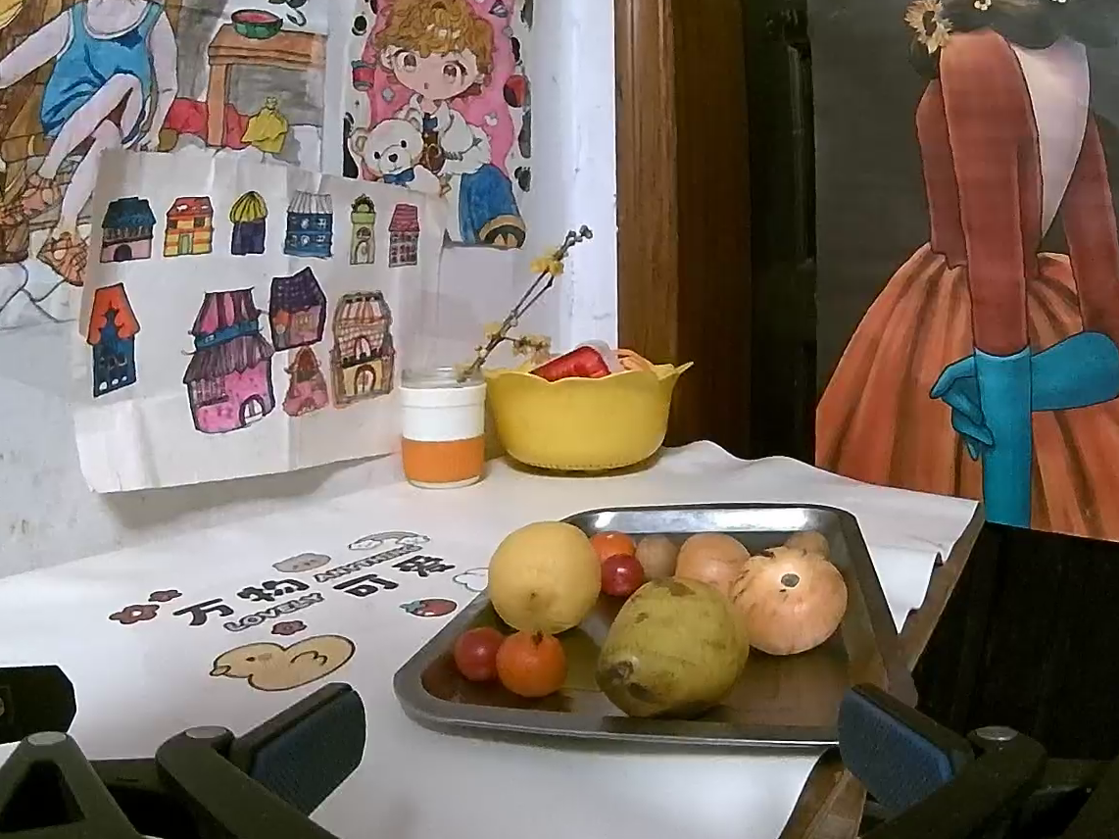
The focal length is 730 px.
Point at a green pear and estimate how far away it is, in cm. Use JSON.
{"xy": [669, 646], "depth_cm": 24.8}
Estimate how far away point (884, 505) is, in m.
0.612
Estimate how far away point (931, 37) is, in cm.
73.0
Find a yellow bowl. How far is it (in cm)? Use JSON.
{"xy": [584, 423], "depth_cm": 67.7}
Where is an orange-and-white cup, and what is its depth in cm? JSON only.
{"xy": [442, 431], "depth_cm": 65.8}
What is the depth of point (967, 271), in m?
0.796
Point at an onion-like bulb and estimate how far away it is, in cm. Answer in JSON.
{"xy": [790, 599], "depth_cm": 30.6}
